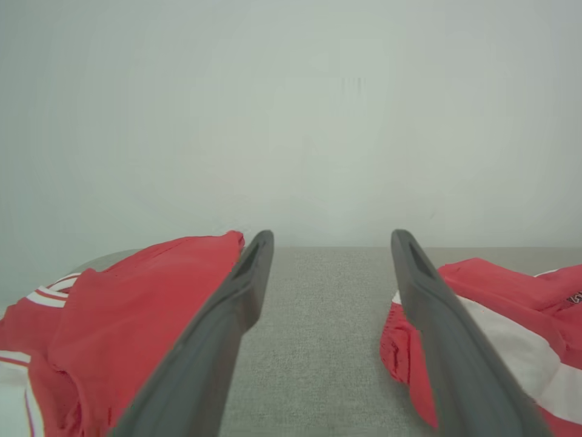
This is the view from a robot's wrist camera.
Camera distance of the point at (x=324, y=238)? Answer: Estimated at 60.8 centimetres.
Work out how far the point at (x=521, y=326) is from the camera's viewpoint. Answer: The camera is 17.3 centimetres from the point at (x=521, y=326).
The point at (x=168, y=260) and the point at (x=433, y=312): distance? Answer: About 35.5 centimetres, straight-line.
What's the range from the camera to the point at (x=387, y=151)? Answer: It's about 54.2 centimetres away.
